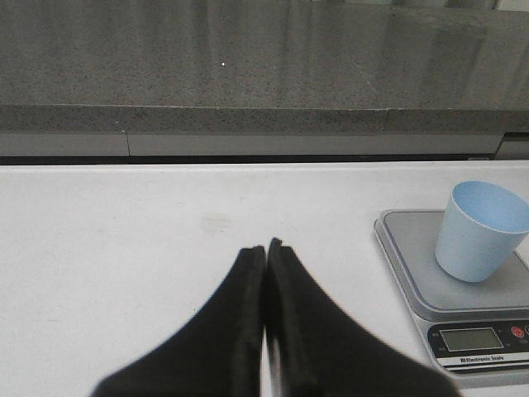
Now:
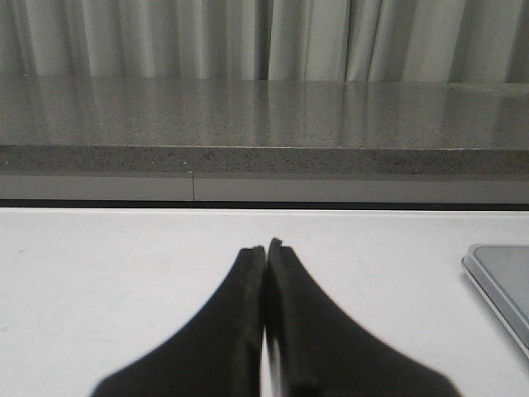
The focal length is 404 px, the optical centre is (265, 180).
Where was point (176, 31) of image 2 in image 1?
out of view
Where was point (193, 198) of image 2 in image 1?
[128, 153]
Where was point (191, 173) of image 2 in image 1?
[124, 131]
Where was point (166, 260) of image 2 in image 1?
[105, 229]
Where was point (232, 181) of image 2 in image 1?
[168, 138]
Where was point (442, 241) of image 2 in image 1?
[362, 197]
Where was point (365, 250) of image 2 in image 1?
[293, 210]
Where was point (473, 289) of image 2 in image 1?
[380, 248]
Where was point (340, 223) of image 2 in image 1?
[273, 180]
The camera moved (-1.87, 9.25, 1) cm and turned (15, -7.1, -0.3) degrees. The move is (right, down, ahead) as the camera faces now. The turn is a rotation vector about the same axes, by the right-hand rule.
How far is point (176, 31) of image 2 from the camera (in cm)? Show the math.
In image 1: out of view, so can't triangulate
Estimated depth ~ 110.7 cm
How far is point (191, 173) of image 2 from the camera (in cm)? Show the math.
In image 1: (124, 131)
Lens distortion: small
Without the rotation = (124, 131) rotated by (-15, 7.1, 0.3) degrees = (178, 237)
Disparity in y = 237 - 173 = 64 px
Pixels from centre = 237 - 180 = 57 px
Depth = (focal length * move down - pixels from centre * move ahead) / disparity = (404 * 9.25 - 57 * 1) / 64 = (3737 - 57) / 64 = 3680 / 64 = 57.5 cm
